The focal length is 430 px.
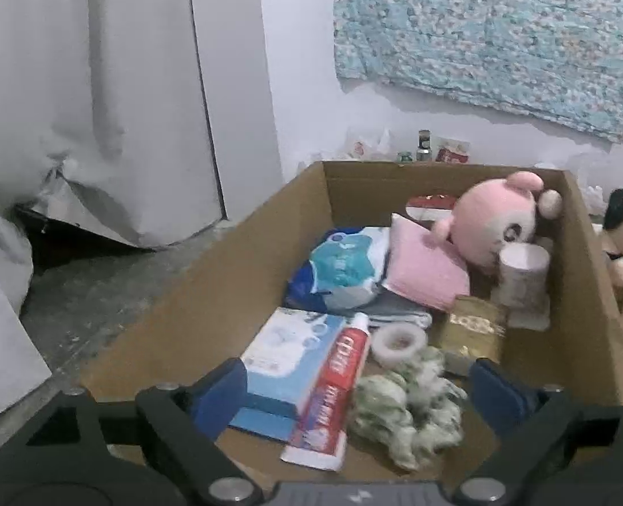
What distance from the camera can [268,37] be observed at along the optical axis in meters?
1.386

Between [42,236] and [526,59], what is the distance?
7.113 ft

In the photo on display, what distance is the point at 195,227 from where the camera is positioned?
1.713 meters

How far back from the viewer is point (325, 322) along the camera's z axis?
38.4cm

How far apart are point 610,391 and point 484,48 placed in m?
1.673

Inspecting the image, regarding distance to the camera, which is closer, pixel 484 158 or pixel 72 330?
pixel 72 330

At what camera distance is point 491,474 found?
0.059 m

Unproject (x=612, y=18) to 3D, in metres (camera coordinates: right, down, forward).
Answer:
(1.111, -0.919, 1.158)

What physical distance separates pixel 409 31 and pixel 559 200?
1508 millimetres

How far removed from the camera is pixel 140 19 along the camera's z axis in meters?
1.358

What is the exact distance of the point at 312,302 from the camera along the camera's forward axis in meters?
0.402

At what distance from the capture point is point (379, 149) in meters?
1.664

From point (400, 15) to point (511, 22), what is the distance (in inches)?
18.17

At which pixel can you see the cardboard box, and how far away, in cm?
[172, 316], 29.2 cm

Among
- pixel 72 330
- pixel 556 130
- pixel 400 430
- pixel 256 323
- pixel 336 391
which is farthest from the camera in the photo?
pixel 556 130

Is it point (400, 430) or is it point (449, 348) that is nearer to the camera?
point (400, 430)

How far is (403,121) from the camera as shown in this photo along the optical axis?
1819 mm

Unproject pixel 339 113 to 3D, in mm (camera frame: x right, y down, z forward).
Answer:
(115, -624, 1853)
